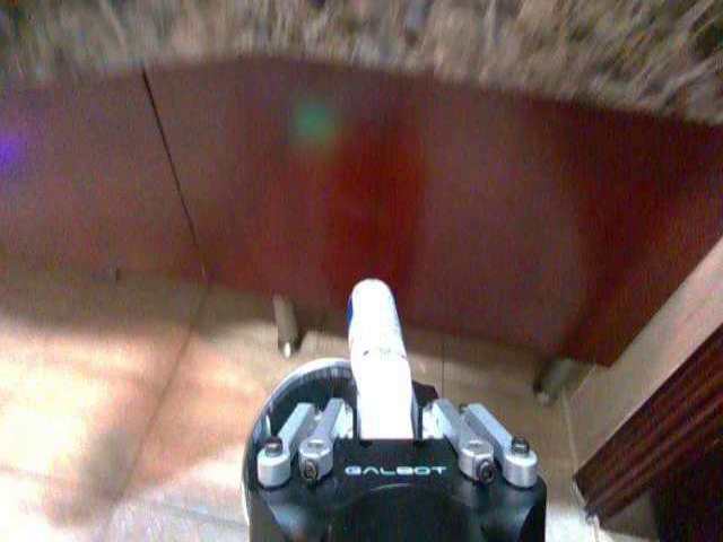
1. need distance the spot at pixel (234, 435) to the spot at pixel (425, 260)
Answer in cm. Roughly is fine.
Roughly 48 cm in a straight line.
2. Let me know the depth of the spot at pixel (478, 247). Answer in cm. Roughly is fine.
About 52 cm.
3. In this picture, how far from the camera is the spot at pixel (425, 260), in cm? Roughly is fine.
Estimated at 55 cm.
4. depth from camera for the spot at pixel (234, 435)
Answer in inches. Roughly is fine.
Roughly 29 in.
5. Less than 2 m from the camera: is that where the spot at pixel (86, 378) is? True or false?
True
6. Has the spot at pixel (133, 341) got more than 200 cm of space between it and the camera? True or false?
False
